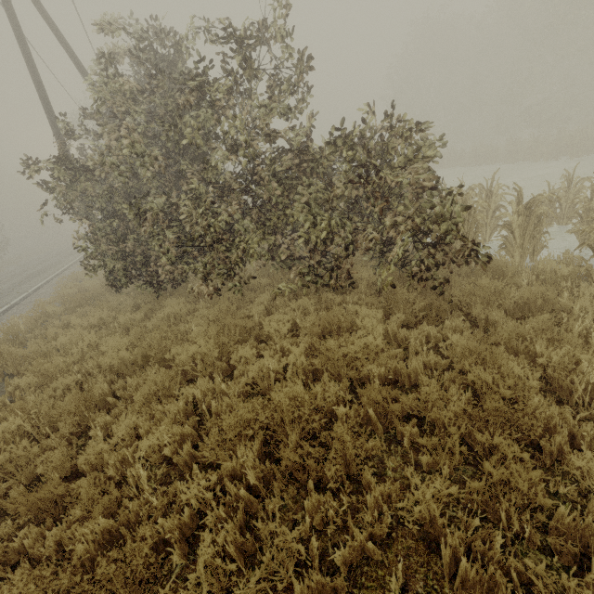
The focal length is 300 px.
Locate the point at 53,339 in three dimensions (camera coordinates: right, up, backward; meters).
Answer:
(-6.19, -1.07, -7.55)

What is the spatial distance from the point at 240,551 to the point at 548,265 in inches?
233

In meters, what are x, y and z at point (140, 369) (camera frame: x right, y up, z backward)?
(-3.08, -1.43, -5.85)

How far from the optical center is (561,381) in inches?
130

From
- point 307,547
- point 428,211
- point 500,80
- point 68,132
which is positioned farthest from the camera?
point 500,80

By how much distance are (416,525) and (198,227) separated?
17.6 feet

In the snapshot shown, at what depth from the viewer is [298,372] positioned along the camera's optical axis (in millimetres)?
4367

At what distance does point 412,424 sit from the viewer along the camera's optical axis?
331cm

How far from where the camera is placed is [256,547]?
2473 mm

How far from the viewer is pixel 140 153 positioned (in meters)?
5.50

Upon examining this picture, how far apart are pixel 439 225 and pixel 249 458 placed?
14.6 feet

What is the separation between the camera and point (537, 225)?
6465 mm

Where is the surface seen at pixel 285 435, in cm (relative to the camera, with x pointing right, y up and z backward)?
(-13, -158, -339)

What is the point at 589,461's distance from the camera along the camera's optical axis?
96.3 inches

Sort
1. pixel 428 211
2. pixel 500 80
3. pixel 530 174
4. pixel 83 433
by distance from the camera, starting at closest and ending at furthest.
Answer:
pixel 83 433
pixel 428 211
pixel 530 174
pixel 500 80

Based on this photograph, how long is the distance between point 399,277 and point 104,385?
6227mm

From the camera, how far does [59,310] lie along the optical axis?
9.69 meters

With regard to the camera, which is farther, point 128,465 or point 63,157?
point 63,157

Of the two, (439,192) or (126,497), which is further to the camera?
(439,192)

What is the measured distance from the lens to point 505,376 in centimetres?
340

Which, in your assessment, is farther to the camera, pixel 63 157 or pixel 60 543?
pixel 63 157

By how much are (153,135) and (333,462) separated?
7482 mm

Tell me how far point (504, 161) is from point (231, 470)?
3192 cm
